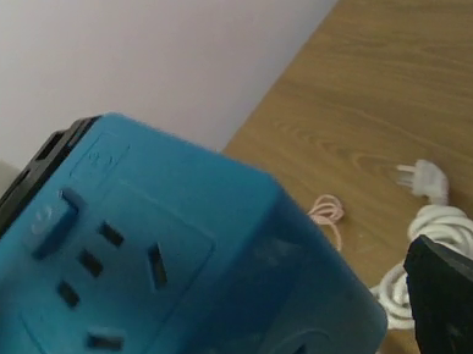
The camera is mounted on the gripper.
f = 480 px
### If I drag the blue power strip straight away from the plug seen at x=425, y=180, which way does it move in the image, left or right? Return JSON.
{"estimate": "left"}

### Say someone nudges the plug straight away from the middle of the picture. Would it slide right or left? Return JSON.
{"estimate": "right"}

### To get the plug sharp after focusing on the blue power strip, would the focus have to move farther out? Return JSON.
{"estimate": "yes"}

